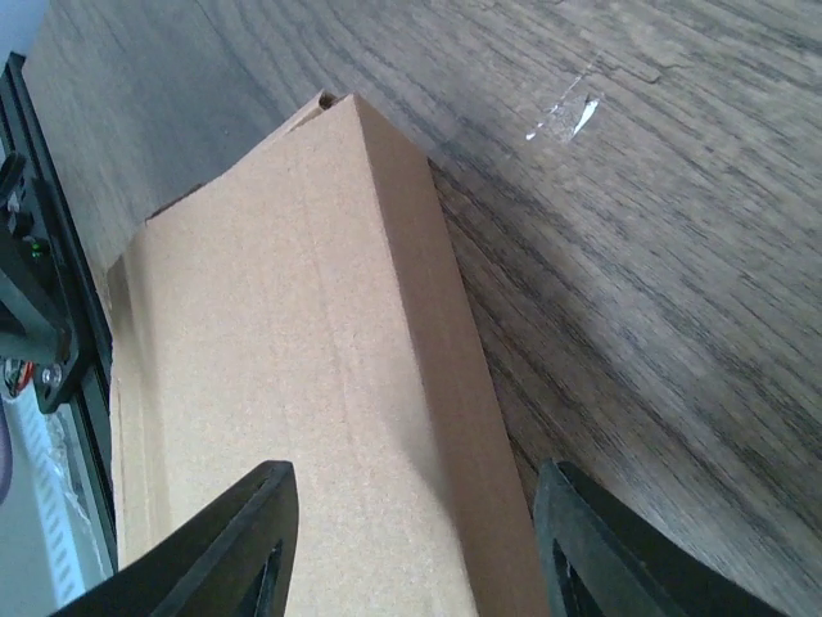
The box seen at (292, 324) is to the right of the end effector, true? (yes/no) No.
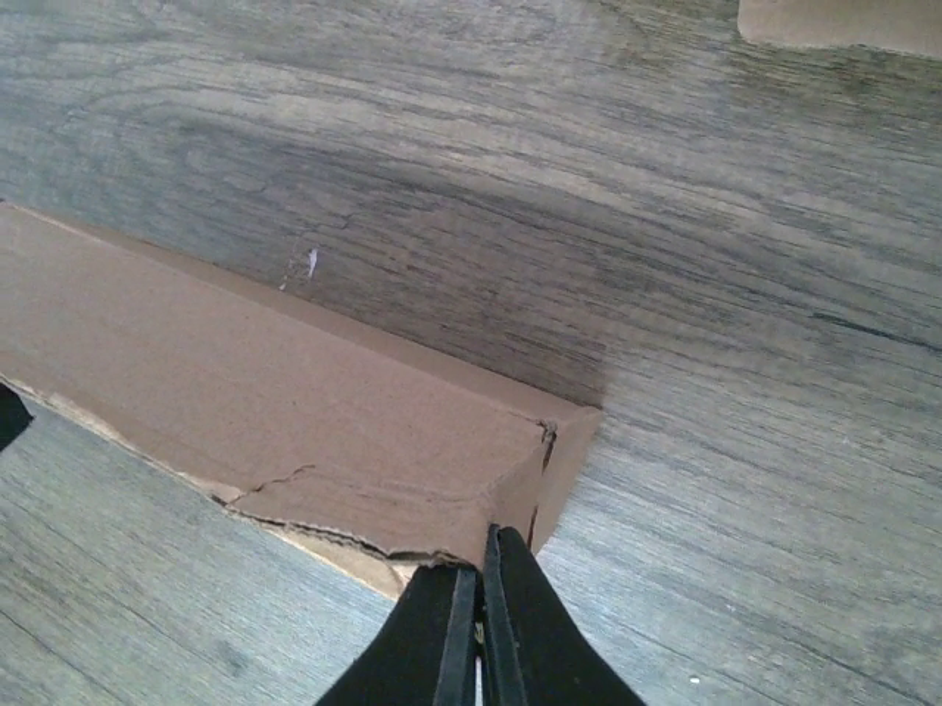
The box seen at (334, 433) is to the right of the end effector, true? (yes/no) No.
